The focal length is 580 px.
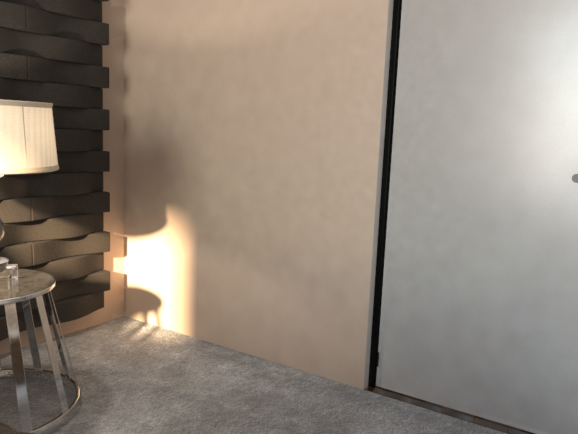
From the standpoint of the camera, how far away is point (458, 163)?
211cm

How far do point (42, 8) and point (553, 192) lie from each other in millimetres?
2219

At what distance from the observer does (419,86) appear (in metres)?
2.17

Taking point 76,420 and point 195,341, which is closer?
point 76,420

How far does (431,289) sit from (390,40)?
99 cm

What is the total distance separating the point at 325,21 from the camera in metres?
2.32

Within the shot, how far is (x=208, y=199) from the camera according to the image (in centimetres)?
280

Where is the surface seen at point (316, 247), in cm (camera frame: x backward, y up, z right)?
(-247, -13, 12)

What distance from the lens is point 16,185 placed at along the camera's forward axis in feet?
8.57

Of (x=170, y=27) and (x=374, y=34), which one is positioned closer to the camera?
(x=374, y=34)

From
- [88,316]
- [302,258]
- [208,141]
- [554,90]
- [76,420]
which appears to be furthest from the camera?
[88,316]

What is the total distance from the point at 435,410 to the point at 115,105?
2.12 m

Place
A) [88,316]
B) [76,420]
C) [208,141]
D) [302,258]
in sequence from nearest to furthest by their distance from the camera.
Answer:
[76,420] → [302,258] → [208,141] → [88,316]

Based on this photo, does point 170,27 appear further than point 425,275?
Yes

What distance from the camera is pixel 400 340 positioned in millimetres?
2338

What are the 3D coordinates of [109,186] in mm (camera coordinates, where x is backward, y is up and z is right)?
(-3062, 157, -905)

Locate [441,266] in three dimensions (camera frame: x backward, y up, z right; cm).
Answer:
(-220, -19, 59)

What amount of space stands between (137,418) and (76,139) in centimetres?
131

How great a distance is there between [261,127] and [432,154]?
2.62 feet

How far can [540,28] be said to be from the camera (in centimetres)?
189

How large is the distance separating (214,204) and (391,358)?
1093 millimetres

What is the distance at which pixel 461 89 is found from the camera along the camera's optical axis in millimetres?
2076

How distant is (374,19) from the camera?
220 cm
